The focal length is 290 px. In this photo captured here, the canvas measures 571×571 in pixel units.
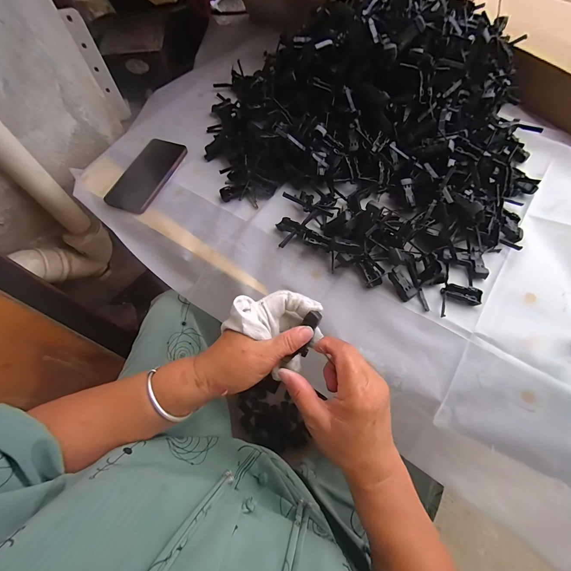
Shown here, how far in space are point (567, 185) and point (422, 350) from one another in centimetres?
38.7

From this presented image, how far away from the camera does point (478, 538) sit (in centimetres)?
67.6

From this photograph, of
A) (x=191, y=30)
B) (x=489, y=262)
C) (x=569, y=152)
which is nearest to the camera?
(x=489, y=262)

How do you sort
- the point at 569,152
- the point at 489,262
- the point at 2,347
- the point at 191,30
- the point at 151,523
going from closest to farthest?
the point at 151,523 < the point at 489,262 < the point at 569,152 < the point at 2,347 < the point at 191,30

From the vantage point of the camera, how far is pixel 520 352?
35.7cm

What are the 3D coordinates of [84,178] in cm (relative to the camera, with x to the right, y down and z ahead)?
(-35.8, -19.2, 51.9)

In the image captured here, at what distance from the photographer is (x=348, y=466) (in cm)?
23.8

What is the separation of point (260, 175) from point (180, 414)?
375 mm

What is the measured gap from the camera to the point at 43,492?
0.21 metres

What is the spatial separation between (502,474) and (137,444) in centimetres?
37.7

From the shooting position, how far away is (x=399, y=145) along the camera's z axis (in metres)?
0.47

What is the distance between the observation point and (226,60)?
2.287 ft

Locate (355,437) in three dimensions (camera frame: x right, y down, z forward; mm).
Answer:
(57, 124, 233)

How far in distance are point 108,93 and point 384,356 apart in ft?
2.39

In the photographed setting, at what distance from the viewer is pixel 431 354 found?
0.36 m

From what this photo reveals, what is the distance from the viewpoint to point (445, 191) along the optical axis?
15.79 inches

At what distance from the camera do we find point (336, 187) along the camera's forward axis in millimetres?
488

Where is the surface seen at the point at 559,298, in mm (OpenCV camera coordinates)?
(368, 18, 382)

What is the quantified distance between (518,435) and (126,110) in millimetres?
890

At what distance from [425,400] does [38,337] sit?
731 millimetres

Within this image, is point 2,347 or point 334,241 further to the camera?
point 2,347

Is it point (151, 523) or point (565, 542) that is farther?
point (565, 542)

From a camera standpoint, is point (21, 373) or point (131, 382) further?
point (21, 373)
